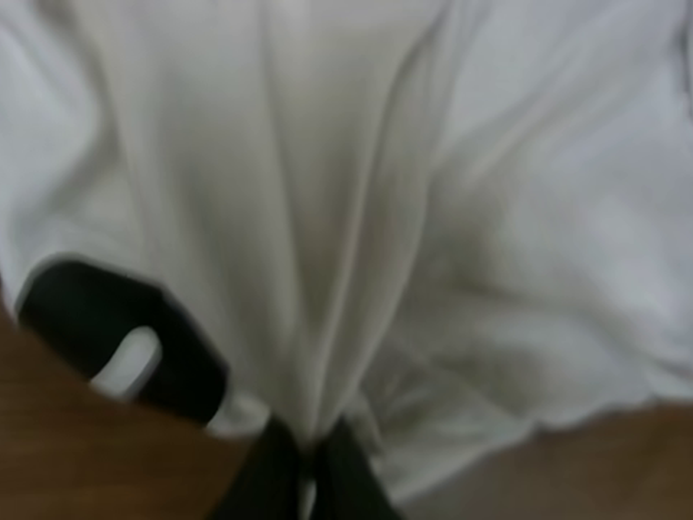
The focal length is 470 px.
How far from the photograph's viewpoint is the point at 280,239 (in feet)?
0.442

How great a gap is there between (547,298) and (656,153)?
3.19 inches

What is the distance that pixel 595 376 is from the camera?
0.211 metres

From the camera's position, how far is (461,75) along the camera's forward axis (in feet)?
0.502

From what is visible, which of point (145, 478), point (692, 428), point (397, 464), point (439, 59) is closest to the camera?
point (145, 478)

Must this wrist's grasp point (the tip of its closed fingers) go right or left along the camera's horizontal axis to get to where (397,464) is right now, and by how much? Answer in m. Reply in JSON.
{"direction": "right", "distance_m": 0.027}

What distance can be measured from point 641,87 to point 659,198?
5.0 cm

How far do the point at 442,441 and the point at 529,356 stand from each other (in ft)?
0.155

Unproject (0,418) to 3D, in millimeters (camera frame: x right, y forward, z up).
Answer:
(-82, 104, -38)

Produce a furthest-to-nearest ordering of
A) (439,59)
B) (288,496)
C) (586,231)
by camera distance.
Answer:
(586,231) → (439,59) → (288,496)

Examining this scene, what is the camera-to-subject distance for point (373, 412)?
16.1 centimetres

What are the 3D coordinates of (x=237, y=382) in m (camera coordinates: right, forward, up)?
(-0.032, 0.133, -0.035)

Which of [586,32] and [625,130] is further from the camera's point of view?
[625,130]

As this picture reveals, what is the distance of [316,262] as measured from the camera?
0.140m

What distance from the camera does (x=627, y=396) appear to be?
228 mm

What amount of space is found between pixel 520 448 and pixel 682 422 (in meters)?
0.132

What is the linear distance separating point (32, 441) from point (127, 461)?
25mm

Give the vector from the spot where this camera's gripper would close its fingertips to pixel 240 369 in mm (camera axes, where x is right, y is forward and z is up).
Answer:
(-22, 38, 3)

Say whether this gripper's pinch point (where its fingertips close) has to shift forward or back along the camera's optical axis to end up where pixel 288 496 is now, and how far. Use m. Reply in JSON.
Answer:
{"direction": "back", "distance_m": 0.029}

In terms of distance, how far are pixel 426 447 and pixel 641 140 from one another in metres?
0.151

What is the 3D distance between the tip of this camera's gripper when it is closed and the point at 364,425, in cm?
7.0

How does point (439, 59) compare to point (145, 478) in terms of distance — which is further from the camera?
point (439, 59)

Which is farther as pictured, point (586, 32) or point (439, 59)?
point (586, 32)

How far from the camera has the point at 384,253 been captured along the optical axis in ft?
0.491

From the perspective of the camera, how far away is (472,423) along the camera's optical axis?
187mm

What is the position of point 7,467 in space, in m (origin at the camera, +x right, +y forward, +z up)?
(-0.083, 0.107, -0.051)

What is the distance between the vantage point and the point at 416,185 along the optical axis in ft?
0.500
